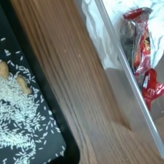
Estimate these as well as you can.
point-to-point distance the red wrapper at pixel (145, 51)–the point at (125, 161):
175 mm.
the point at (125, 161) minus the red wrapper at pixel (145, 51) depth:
60 mm.
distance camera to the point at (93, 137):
347 mm.
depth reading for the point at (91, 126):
345 mm.
